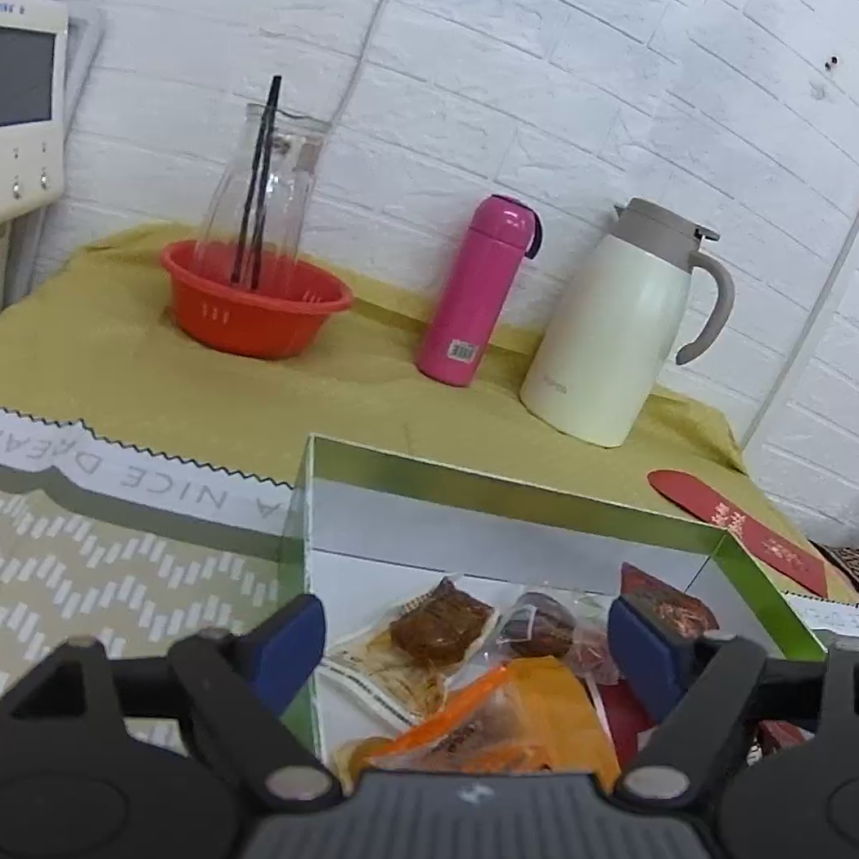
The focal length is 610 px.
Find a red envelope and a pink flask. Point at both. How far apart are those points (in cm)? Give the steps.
Red envelope: pixel (686, 491), depth: about 61.9 cm
Pink flask: pixel (504, 232), depth: about 56.1 cm
Offset across the image: about 31.9 cm
Depth offset = 61.9 - 56.1 = 5.8 cm
Total distance = sqrt(offset across the image^2 + depth offset^2) = sqrt(31.9^2 + 5.8^2) = 32.4 cm
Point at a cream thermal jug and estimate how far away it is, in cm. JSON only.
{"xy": [613, 328], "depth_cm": 59.0}
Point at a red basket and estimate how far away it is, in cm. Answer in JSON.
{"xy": [231, 321], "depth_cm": 45.3}
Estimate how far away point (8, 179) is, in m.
0.373
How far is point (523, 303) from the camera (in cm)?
67.5
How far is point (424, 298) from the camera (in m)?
0.646
